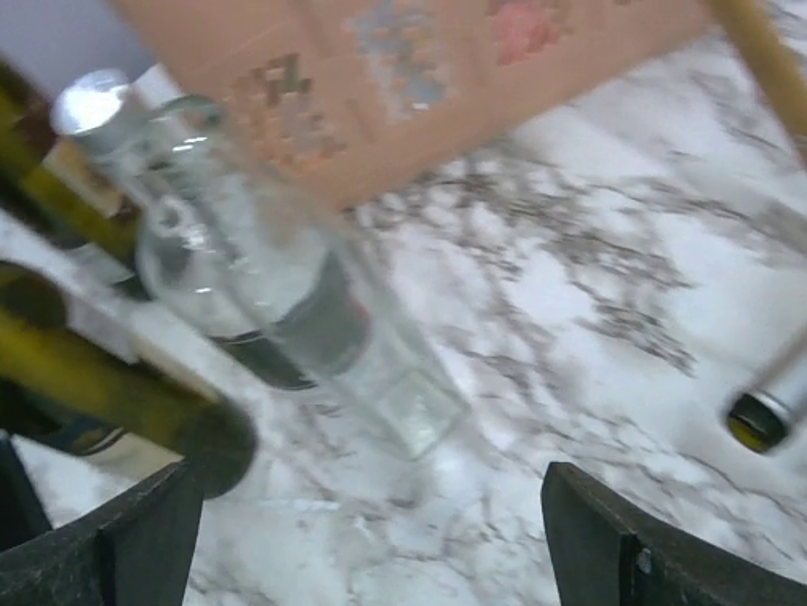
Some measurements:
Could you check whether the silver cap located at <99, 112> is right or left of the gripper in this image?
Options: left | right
left
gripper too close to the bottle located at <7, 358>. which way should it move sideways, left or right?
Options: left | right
right
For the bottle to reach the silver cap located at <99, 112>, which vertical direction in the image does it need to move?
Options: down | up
up
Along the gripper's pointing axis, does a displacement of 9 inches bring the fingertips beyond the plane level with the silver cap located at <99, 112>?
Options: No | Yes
Yes
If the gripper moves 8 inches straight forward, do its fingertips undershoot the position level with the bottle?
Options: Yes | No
No
